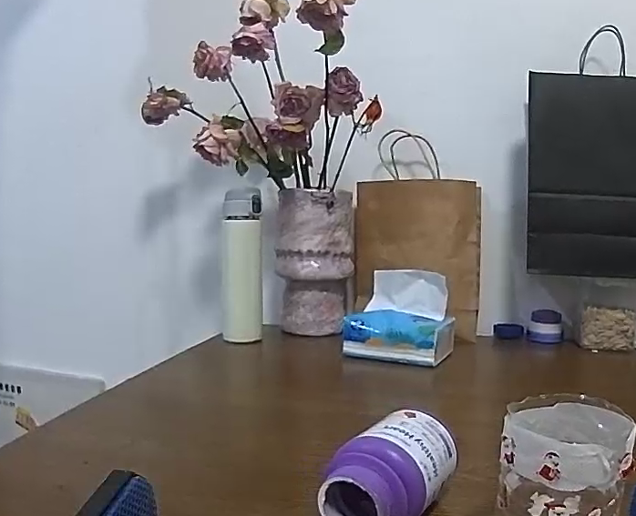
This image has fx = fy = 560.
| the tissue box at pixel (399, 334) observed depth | 28.6 inches |
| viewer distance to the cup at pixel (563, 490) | 9.1 inches |
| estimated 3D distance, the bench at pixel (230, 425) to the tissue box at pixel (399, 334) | 11.8 inches |
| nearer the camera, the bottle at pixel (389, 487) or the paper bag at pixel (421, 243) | the bottle |
